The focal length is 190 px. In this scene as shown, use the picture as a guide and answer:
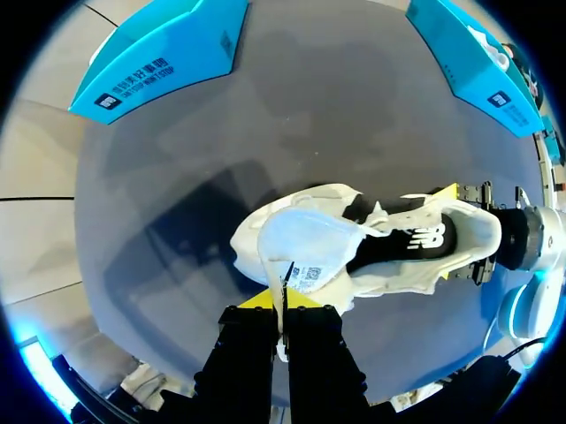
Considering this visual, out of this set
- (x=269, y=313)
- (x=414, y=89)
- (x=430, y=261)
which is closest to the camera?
(x=269, y=313)

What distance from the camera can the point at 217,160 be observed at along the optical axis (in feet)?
0.773

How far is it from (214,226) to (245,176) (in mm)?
79

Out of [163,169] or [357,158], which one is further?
[163,169]

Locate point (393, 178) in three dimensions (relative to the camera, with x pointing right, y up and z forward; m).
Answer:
(0.144, 0.048, 0.207)

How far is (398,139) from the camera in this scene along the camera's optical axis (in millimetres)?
203

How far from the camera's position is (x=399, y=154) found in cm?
20.4

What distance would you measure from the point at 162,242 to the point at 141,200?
8.8cm

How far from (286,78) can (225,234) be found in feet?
0.789

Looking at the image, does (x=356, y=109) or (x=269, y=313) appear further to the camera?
(x=356, y=109)

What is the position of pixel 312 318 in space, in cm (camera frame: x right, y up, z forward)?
(1.5, -5.0, 8.1)

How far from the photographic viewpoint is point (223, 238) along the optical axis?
9.40 inches

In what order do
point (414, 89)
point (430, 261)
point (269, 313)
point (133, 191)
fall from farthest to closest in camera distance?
point (133, 191) → point (414, 89) → point (430, 261) → point (269, 313)

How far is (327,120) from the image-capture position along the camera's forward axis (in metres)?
0.215

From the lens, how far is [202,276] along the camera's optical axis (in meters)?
0.246

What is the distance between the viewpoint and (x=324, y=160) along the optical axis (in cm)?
21.8

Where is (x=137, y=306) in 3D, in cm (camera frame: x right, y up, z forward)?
(-30.5, -19.1, 27.5)

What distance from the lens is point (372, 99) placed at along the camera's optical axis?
0.204 m

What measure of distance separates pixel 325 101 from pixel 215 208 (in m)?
0.208

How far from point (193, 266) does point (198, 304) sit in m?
0.064

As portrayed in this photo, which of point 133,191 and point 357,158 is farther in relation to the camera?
point 133,191

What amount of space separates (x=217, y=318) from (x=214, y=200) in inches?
7.05

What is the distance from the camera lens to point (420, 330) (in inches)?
8.03
